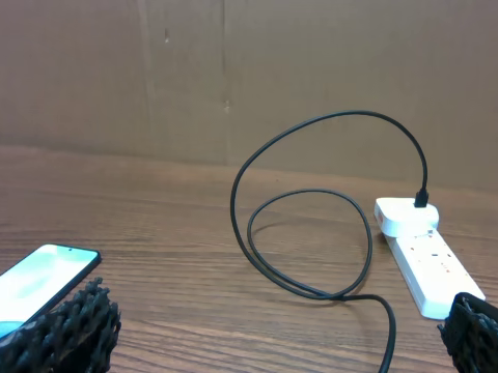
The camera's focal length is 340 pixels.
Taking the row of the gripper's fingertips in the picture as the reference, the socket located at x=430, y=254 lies above it.
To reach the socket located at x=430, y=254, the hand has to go right.
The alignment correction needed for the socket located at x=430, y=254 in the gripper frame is 0.161 m right and 0.158 m down.
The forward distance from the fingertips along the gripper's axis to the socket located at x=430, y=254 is 0.242 m.
